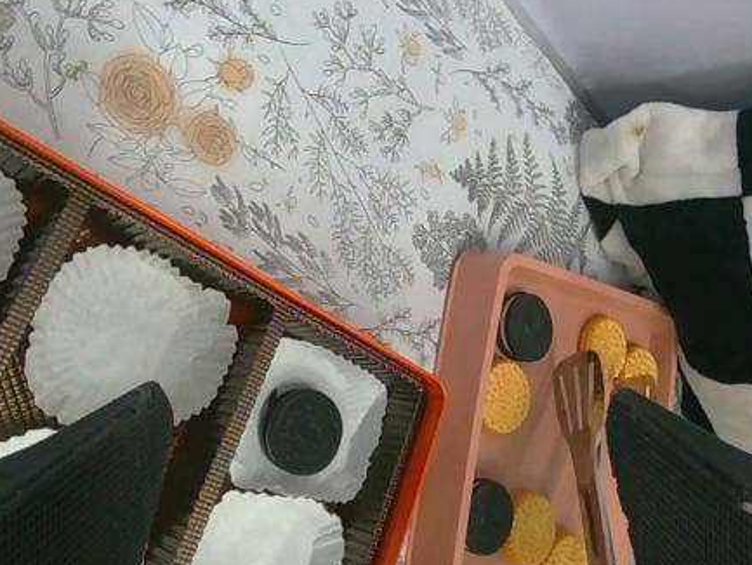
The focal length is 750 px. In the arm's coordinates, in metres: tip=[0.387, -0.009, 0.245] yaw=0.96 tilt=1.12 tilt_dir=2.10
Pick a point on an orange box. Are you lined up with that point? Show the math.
Orange box: at (98, 202)
Where the gripper would land if lowered vertically: (51, 378)
Error right in the image ≈ 0.005 m
Error up in the image ≈ 0.072 m
Image right, in the arm's axes = (cos(yaw), sin(yaw)) = (cos(0.96), sin(0.96)) = (0.574, 0.819)
Image up, in the arm's axes = (-sin(yaw), cos(yaw)) = (-0.819, 0.574)
Move = error right * image right + error up * image up = 0.005 * (0.574, 0.819) + 0.072 * (-0.819, 0.574) = (-0.056, 0.045) m
Target = tip + move = (0.387, -0.009) + (-0.056, 0.045) = (0.331, 0.036) m
Length of the move = sqrt((-0.056)^2 + 0.045^2) = 0.072 m
Lined up (within 0.02 m)? 0.072 >= 0.02, so no
